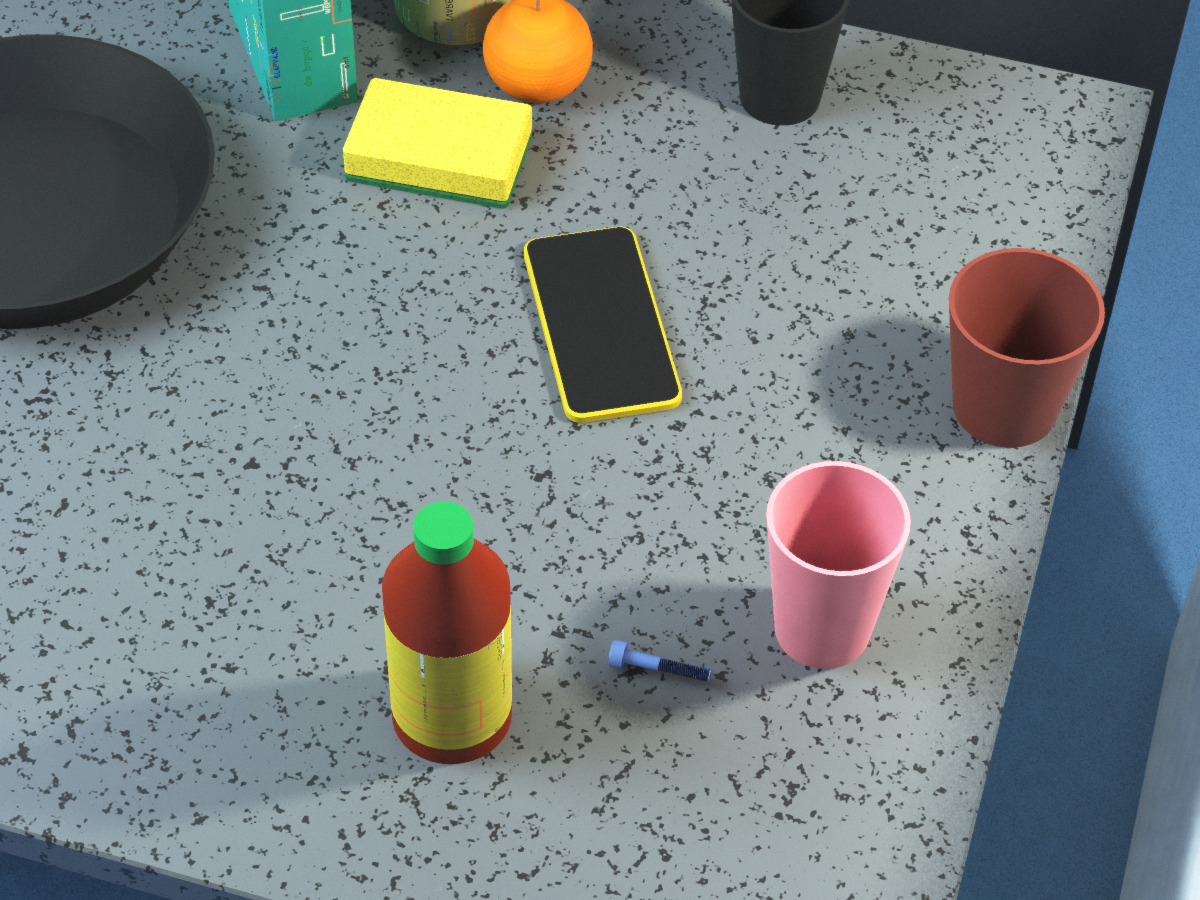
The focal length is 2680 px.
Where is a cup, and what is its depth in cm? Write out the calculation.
Position in the image: (833, 537)
Edges: (771, 569), (899, 559)
Apparent size = √((899 - 771)² + (569 - 559)²) = 128 px
Physical size ≈ 7.0 cm
Depth = focal length × physical size / apparent size = 2680 × 7.0 / 128 = 146.6 cm
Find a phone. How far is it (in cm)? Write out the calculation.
Position in the image: (601, 325)
Edges: (545, 338), (657, 309)
Apparent size = √((657 - 545)² + (338 - 309)²) = 116 px
Physical size ≈ 7.3 cm
Depth = focal length × physical size / apparent size = 2680 × 7.3 / 116 = 168.7 cm
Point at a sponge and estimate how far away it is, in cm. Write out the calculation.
Position in the image: (438, 143)
Edges: (352, 127), (524, 158)
Apparent size = √((524 - 352)² + (158 - 127)²) = 175 px
Physical size ≈ 11.2 cm
Depth = focal length × physical size / apparent size = 2680 × 11.2 / 175 = 171.5 cm
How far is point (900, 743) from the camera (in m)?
1.470
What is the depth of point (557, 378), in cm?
162.0
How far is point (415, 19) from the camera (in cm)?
179.7
